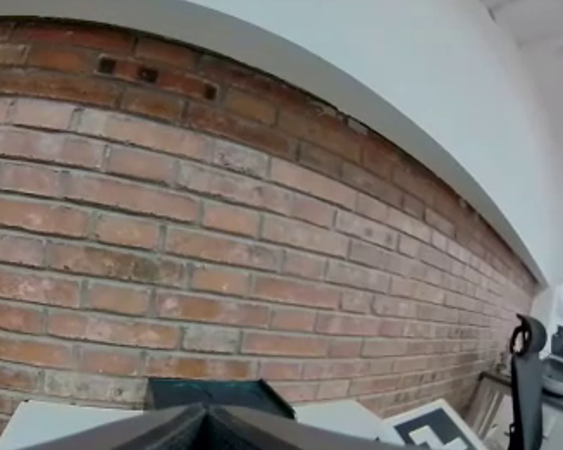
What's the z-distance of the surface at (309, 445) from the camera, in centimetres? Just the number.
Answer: 6.4
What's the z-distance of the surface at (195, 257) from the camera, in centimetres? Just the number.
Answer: 44.1
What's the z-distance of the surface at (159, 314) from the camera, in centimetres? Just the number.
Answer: 39.7
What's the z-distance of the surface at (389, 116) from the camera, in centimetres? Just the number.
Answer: 57.0
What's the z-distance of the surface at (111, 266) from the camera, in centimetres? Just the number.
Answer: 36.1
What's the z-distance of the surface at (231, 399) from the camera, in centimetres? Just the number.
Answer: 39.3
